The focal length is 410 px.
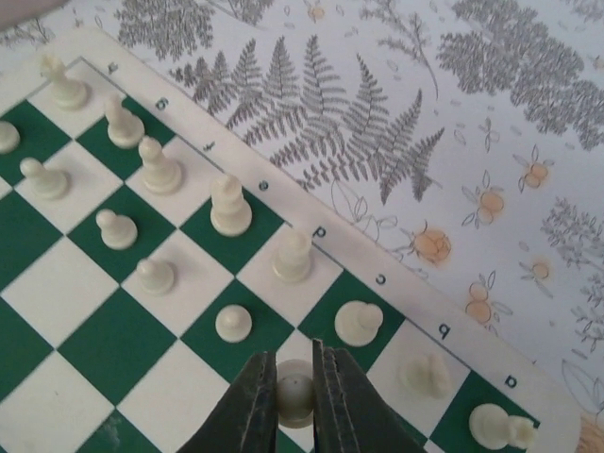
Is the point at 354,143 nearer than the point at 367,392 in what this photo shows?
No

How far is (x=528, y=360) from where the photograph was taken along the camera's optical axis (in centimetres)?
19.1

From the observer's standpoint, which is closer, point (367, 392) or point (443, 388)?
point (367, 392)

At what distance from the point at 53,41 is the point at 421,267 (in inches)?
9.34

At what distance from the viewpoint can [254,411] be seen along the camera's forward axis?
6.6 centimetres

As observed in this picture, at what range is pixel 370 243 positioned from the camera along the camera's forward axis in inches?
7.97

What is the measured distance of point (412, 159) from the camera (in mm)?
224

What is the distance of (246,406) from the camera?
0.066 m

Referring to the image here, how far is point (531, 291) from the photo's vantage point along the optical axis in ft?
0.671

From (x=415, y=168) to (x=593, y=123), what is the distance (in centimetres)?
12.0

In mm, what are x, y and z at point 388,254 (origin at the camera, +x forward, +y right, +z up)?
(201, 43, -14)

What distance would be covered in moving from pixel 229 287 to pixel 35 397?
91 mm

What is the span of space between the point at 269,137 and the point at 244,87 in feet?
0.115

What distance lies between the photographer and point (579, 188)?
22.9 cm

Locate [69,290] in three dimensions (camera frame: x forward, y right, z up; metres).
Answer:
(0.180, -0.105, -0.029)

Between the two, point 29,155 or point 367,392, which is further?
point 29,155

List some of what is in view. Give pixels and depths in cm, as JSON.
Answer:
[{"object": "board", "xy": [15, 274], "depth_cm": 18.0}, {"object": "cream pawn", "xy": [294, 394], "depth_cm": 9.6}]

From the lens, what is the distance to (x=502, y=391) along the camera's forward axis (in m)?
0.184
